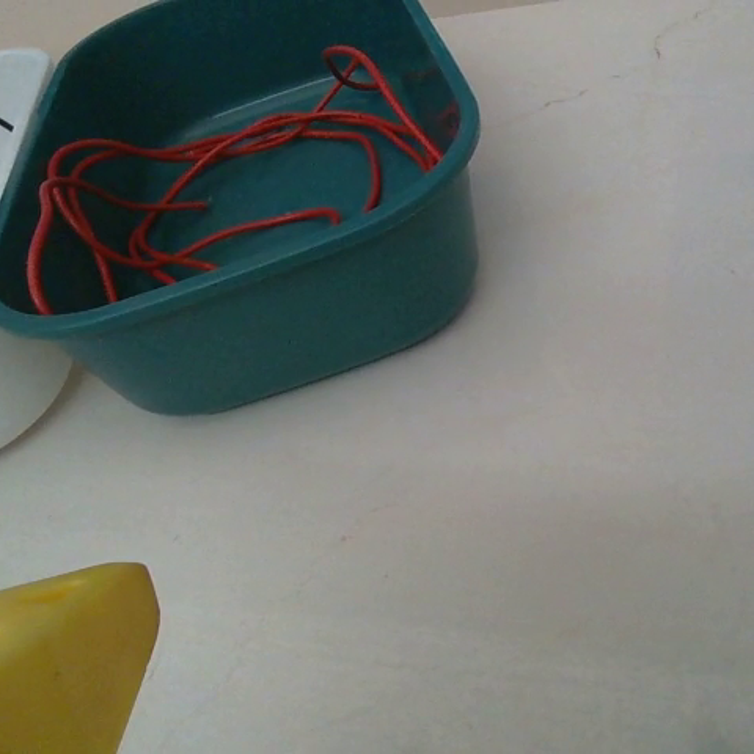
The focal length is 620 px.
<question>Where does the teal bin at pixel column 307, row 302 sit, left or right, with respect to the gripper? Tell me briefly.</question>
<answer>The answer is left.</answer>
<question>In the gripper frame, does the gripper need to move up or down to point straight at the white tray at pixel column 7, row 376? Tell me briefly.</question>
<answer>Go down.</answer>
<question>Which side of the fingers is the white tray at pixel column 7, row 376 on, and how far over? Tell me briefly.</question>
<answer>It's 15.7 centimeters left.</answer>
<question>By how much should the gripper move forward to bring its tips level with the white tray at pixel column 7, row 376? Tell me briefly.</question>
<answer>The white tray at pixel column 7, row 376: 11.9 centimeters.</answer>
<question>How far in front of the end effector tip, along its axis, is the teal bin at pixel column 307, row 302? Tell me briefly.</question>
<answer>Something like 10.0 centimeters.</answer>
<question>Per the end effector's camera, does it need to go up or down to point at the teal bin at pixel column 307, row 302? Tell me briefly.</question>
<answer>Up, as the camera sees it.</answer>
